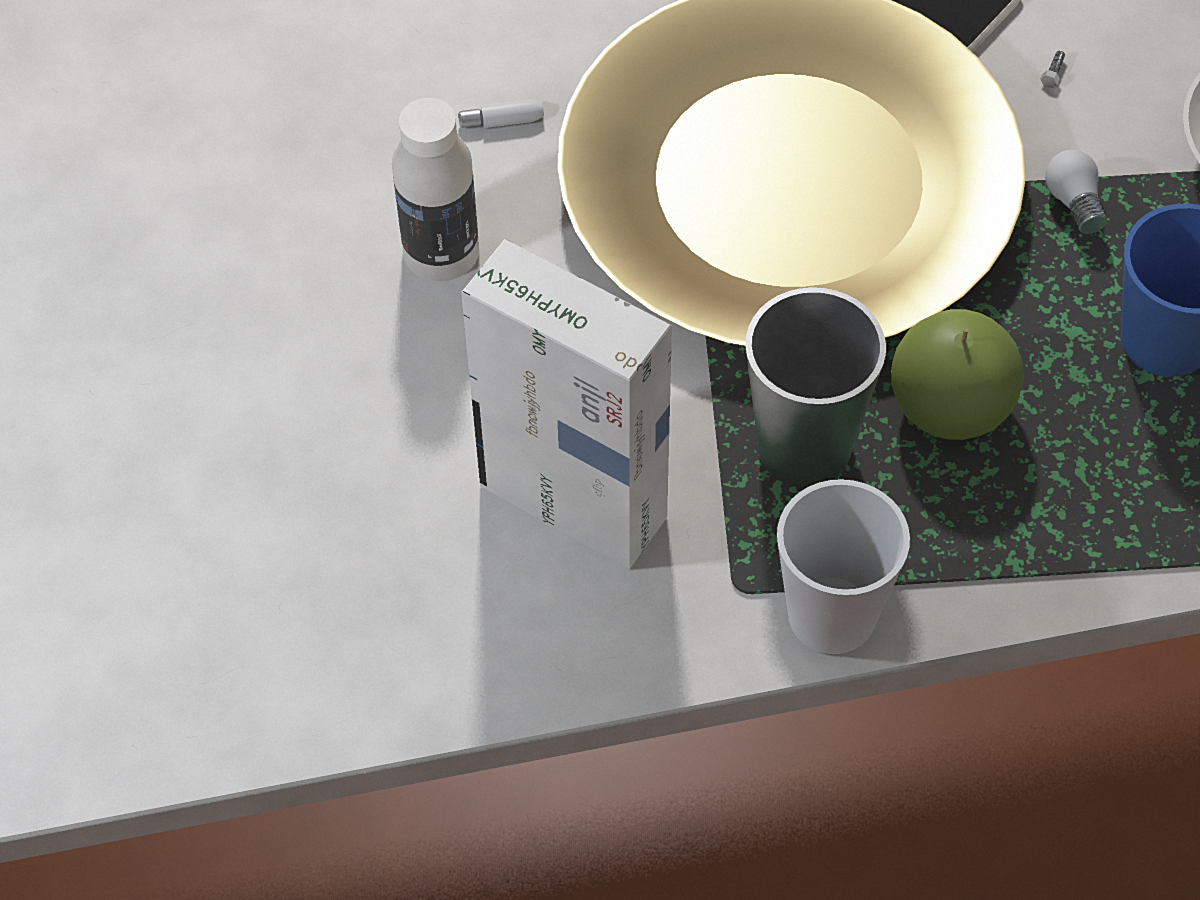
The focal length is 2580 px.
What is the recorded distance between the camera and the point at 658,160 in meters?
1.485

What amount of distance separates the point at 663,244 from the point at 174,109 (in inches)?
12.03

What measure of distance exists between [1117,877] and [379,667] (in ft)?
2.921

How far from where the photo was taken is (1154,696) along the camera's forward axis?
2.095 m

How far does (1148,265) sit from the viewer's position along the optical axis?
1.402 m

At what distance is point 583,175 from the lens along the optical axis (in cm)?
146.1

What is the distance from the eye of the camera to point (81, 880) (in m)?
2.021

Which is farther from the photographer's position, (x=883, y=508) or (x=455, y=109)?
(x=455, y=109)

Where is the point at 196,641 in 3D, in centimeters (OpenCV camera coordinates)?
(-20.8, 9.9, 133.3)

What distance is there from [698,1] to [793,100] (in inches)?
3.28

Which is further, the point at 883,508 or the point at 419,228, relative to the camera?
the point at 419,228

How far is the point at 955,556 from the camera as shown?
1351 mm

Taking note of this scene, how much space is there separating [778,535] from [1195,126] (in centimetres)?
40.1

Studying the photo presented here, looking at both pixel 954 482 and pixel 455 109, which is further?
pixel 455 109

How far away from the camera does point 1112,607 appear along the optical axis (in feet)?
4.390

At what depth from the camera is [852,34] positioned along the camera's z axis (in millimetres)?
1519

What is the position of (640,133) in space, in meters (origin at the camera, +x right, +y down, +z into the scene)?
(0.023, -0.183, 1.490)
